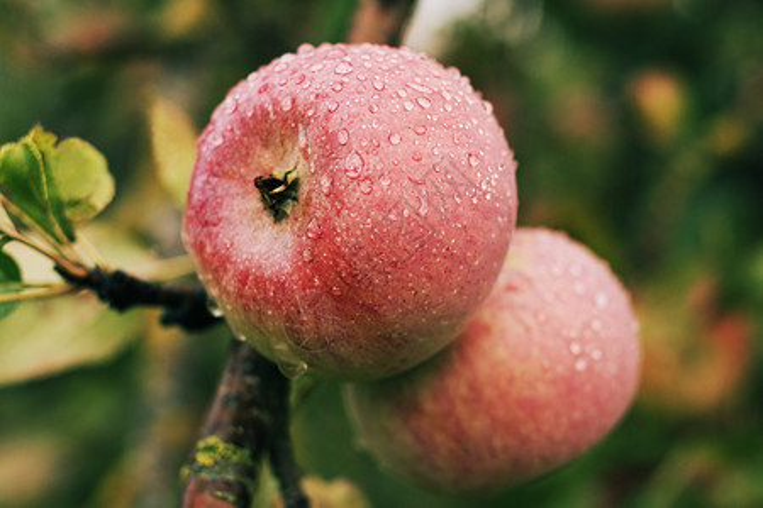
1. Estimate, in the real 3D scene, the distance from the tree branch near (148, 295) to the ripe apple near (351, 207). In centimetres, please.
6.7
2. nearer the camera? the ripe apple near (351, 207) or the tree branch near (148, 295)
ripe apple
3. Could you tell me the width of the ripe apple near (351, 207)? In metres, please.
0.070
